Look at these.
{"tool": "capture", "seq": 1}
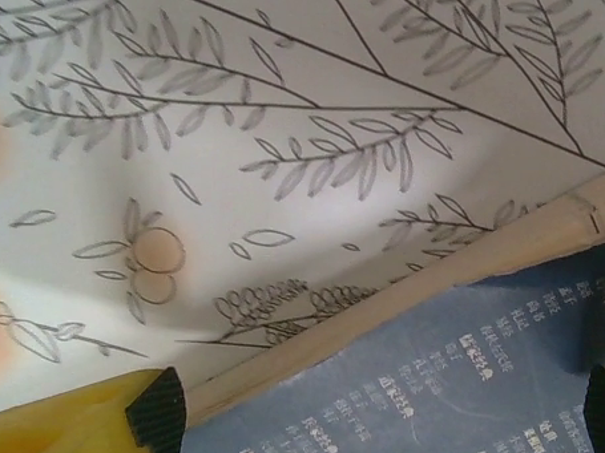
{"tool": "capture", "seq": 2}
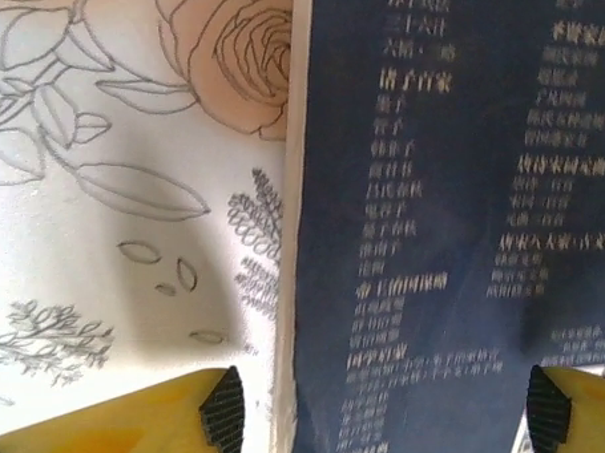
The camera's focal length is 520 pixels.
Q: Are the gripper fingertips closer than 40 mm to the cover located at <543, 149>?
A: No
